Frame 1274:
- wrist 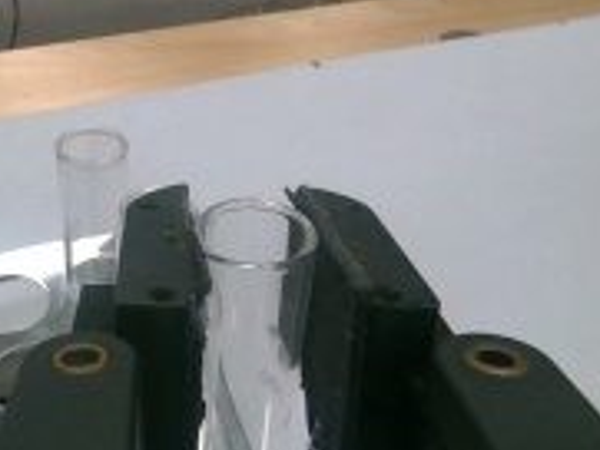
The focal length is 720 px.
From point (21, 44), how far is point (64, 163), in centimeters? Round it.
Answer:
about 177 centimetres
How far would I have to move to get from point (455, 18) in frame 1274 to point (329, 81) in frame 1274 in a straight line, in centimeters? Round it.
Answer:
about 19 centimetres
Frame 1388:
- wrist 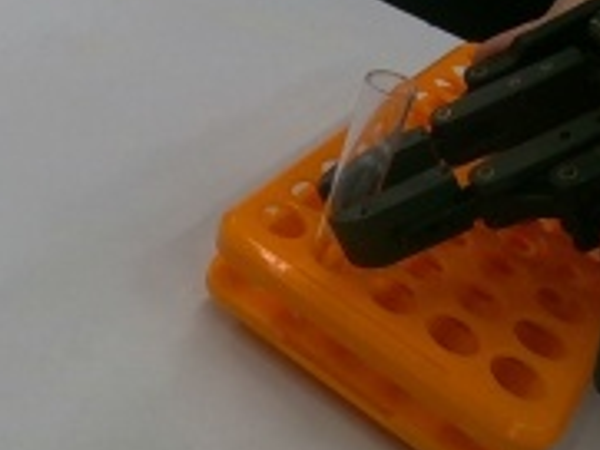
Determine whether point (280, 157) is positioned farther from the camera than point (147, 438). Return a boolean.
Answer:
true
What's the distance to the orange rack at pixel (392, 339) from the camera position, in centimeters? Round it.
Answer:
about 23 centimetres
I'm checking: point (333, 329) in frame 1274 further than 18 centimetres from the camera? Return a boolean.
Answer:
false
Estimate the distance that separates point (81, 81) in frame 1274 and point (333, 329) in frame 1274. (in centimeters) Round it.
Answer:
about 36 centimetres
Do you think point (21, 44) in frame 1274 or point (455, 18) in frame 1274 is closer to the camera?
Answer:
point (455, 18) in frame 1274
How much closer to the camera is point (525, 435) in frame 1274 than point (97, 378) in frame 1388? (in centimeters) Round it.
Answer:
18 centimetres
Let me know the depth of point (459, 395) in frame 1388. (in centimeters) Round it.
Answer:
about 23 centimetres
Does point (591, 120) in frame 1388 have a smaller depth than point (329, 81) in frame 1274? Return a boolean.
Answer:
true
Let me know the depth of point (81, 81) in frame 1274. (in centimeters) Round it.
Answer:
about 41 centimetres
